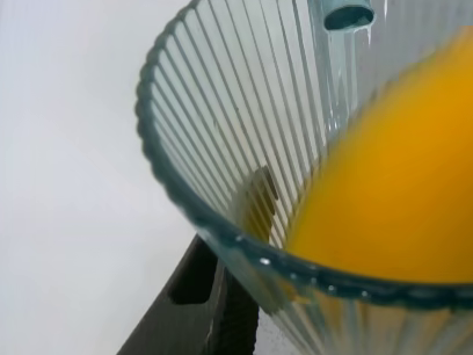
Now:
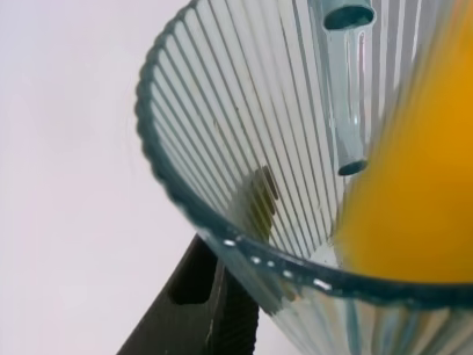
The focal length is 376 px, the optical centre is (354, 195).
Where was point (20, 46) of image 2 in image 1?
out of view
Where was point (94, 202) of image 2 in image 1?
out of view
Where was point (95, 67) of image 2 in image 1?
out of view
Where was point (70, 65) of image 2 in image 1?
out of view
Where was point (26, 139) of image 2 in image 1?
out of view
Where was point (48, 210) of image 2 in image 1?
out of view
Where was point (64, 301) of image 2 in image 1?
out of view
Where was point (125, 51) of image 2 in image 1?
out of view
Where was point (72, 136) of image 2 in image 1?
out of view
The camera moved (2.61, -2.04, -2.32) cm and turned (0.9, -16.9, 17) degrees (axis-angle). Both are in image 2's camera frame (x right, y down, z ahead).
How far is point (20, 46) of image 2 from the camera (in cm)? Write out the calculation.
In image 1: out of view, so can't triangulate
Estimated depth: about 31.8 cm
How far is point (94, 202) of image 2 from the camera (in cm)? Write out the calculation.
In image 1: out of view, so can't triangulate
Estimated depth: about 35.8 cm
